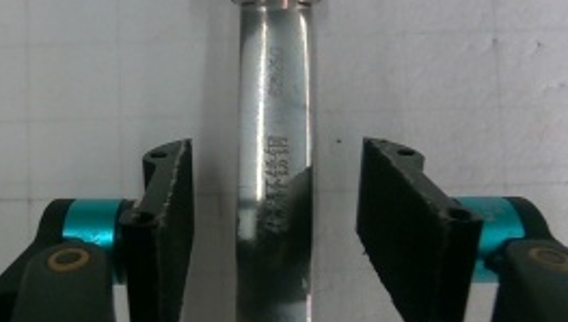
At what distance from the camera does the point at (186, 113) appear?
About 11.3 cm.
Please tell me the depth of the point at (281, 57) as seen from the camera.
About 10.7 cm.
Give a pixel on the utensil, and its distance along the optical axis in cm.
(273, 63), 10.6 cm
